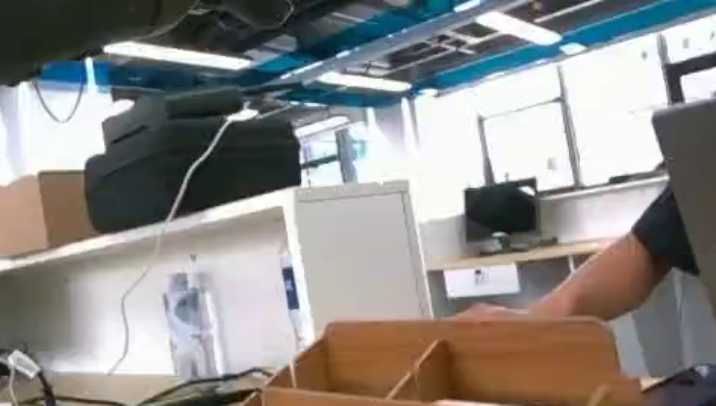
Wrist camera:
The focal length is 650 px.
1. How far is the point at (589, 332) from where the picture was taken, in millimetres? A rough figure will do. Leave out the unit.
280
2. 260 mm — is the point at (436, 396) closer than that to the camera? Write 1 for yes and 0 for no.
0
3. Camera-wise, the point at (601, 399) or the point at (460, 396), which is closer?
point at (601, 399)
4. Depth estimate for the point at (595, 346), please. Report lengths in millimetres. A rough figure will do. Leave out the unit.
279
5. How far does the camera sit from the point at (430, 396), in millimetres? A rough figure will do. Leave out the unit.
324
